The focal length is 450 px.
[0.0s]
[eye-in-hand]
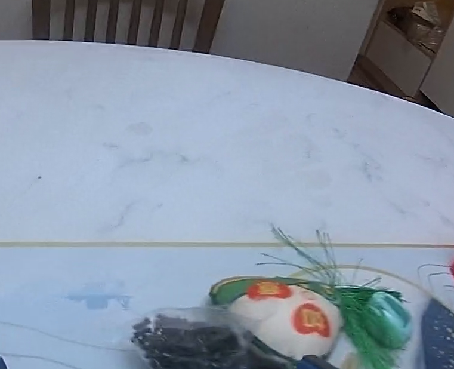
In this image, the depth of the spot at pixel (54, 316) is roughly 22.1cm.
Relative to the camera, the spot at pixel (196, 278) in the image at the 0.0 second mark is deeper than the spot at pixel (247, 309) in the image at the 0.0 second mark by 5.1cm.
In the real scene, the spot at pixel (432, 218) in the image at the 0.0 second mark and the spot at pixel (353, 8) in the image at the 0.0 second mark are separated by 106.9cm, point to point.
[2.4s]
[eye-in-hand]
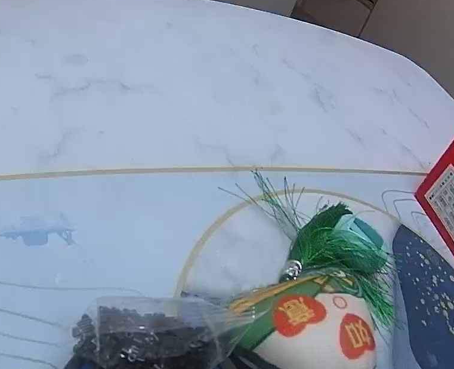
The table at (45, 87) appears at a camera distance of 29.1cm.
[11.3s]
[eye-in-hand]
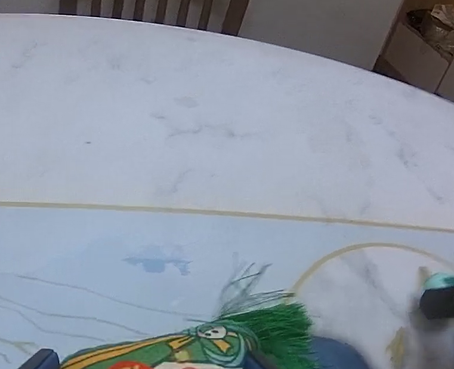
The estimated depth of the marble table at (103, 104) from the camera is 34.6cm.
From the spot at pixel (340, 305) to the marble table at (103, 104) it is 23.4cm.
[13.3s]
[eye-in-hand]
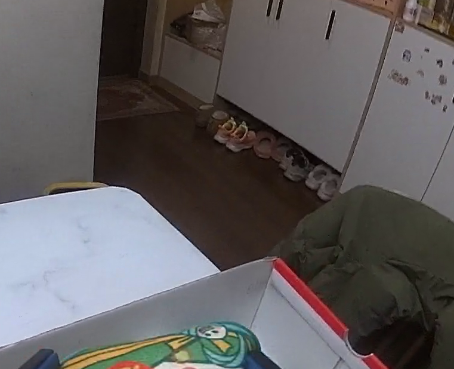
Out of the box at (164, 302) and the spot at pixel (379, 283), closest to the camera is the box at (164, 302).
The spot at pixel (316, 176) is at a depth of 232.3cm.
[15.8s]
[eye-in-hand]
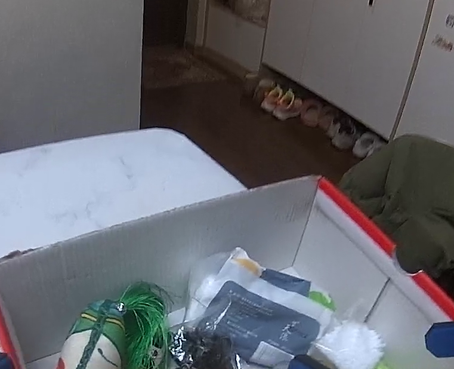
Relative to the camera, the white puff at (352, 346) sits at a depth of 33.1cm.
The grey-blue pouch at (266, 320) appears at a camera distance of 32.7cm.
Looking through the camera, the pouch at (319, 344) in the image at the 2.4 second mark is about 16.8cm away.
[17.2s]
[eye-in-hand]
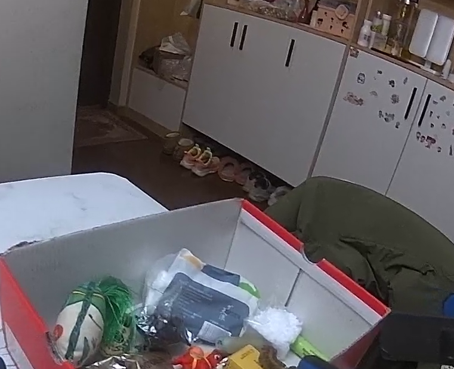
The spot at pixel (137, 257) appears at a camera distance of 43.0cm.
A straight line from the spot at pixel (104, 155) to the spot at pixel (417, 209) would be 176.8cm long.
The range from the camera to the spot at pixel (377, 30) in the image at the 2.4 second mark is 253.1cm.
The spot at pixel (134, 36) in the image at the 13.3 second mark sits 303.7cm from the camera.
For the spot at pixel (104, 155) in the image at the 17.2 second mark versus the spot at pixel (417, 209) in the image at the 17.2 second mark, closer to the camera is the spot at pixel (417, 209) in the image at the 17.2 second mark.
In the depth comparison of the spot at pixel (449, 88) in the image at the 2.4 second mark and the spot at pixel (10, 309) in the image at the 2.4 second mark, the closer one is the spot at pixel (10, 309) in the image at the 2.4 second mark.
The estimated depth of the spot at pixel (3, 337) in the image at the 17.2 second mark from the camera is 36.8cm.
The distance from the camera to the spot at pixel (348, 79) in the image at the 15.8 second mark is 218.8cm.
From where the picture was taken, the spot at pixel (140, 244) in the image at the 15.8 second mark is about 30.9cm away.
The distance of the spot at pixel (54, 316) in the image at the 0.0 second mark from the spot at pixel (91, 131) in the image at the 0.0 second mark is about 18.0cm.
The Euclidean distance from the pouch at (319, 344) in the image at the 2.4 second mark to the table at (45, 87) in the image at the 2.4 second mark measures 24.5cm.
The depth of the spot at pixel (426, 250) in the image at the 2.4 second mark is 31.1cm.
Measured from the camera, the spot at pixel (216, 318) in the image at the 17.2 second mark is 42.5cm away.
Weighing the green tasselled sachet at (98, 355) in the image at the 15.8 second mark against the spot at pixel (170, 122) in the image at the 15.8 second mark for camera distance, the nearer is the green tasselled sachet at (98, 355) in the image at the 15.8 second mark.
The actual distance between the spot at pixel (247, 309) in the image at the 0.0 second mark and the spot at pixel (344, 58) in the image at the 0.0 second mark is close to 133.5cm.
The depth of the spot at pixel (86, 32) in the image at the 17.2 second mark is 294.7cm.
